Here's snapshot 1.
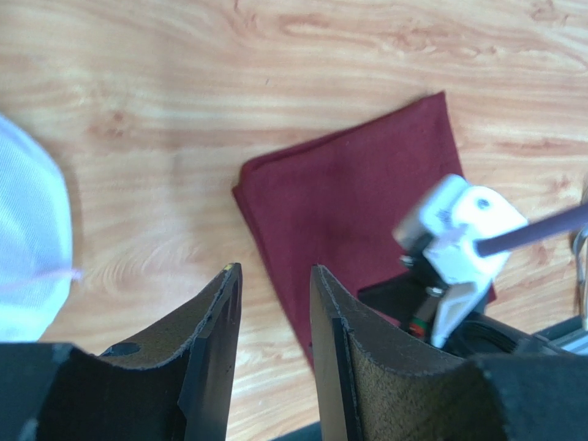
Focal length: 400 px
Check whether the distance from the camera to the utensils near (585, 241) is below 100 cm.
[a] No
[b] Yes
[b]
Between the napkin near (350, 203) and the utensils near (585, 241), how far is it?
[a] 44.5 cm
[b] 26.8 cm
[a]
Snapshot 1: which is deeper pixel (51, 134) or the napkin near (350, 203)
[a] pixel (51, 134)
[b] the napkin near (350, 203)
[b]
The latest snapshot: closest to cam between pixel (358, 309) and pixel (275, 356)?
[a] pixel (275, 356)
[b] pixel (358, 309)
[b]
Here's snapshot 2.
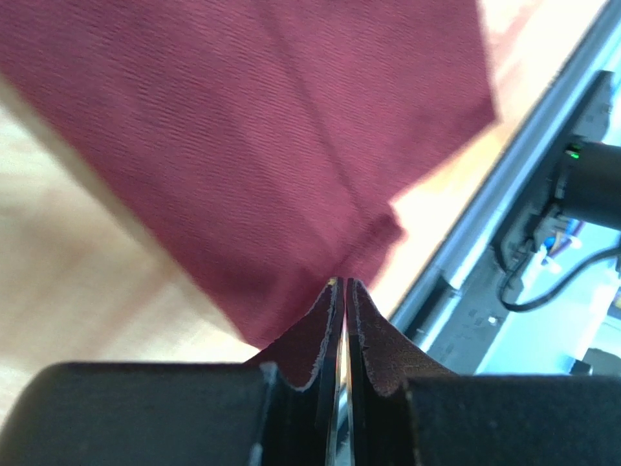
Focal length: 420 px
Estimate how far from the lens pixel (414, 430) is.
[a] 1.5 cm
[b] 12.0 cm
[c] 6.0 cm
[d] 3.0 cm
[d]
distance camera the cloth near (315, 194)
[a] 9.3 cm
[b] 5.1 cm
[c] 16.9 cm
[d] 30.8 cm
[c]
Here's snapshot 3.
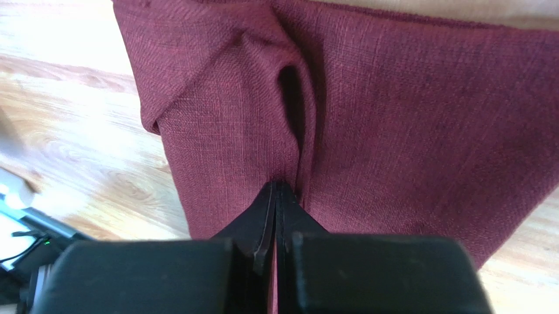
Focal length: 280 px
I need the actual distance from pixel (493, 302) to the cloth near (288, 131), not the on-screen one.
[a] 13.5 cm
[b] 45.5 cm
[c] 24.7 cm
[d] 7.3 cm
[a]
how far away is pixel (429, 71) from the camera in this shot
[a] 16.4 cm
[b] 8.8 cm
[b]
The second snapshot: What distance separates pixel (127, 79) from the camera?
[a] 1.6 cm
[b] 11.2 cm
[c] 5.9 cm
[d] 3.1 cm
[b]
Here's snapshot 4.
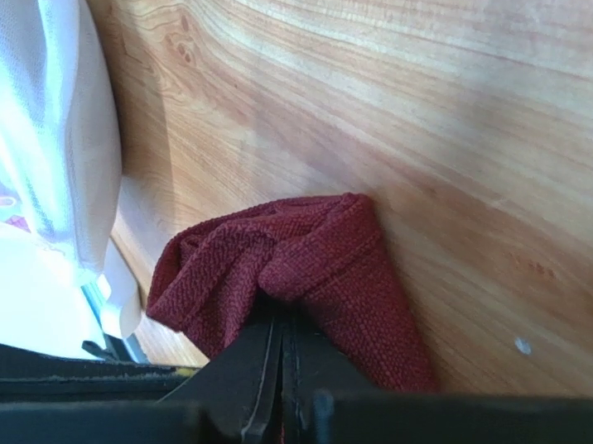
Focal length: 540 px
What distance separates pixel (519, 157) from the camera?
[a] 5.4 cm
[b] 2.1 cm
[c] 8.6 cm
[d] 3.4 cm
[c]
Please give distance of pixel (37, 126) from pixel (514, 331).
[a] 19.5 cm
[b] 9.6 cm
[a]
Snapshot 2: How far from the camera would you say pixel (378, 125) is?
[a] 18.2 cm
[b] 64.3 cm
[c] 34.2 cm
[a]
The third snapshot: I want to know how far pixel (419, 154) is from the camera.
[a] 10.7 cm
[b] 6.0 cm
[a]
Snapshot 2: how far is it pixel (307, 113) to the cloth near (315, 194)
3.2 cm
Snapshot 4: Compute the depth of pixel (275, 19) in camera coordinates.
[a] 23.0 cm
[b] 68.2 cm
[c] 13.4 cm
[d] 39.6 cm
[c]
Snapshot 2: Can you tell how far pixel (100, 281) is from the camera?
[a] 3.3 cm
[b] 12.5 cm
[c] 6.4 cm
[b]
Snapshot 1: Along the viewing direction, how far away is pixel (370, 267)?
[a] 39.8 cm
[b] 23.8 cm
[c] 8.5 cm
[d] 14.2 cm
[a]
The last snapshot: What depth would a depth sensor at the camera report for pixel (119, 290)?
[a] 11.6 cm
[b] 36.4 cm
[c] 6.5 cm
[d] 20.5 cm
[b]
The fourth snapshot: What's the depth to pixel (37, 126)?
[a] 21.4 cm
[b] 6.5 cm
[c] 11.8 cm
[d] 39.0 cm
[a]
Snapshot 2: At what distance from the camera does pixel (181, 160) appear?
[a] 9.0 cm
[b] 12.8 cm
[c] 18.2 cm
[b]
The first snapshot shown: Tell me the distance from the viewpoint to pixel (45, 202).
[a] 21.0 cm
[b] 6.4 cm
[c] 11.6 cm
[a]
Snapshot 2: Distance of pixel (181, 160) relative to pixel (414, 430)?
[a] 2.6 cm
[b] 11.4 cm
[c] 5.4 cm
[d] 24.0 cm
[b]
